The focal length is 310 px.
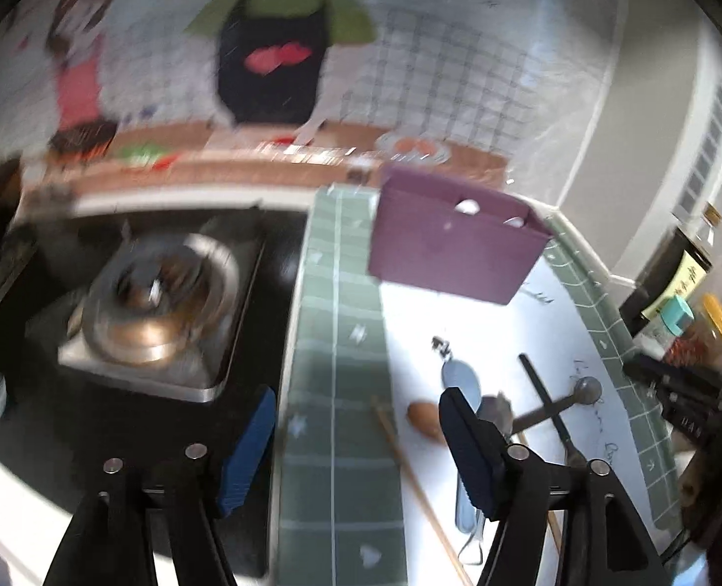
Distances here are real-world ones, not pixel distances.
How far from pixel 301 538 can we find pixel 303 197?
427mm

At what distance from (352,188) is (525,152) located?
30.8 cm

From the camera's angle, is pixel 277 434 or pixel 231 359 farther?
pixel 231 359

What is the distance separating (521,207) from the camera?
0.32 metres

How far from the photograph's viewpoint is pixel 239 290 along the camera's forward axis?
278mm

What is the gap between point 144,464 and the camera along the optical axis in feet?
0.49

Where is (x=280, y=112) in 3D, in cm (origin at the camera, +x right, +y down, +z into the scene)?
(-11.7, -27.0, 38.5)

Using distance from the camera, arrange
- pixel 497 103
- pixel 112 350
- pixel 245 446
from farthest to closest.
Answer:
pixel 497 103 > pixel 112 350 > pixel 245 446

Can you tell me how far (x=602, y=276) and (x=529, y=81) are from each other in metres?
0.33

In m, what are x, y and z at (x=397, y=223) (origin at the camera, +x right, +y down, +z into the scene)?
(0.034, -0.064, 0.278)

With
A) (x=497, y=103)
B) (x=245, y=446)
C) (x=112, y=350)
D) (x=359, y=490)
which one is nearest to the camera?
(x=245, y=446)

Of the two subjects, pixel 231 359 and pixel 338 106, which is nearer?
pixel 231 359

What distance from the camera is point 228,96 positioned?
35.4 centimetres

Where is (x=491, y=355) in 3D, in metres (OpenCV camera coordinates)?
(0.132, 0.062, 0.284)

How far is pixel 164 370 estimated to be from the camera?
204 mm

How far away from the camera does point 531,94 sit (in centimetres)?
35.4

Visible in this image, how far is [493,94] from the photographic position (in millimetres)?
363

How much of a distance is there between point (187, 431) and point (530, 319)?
37.5cm

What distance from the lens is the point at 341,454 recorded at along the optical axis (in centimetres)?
19.3

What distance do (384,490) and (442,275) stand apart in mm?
219

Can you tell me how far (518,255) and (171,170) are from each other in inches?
20.68

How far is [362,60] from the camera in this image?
335 millimetres

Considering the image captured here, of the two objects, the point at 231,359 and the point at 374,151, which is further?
the point at 374,151
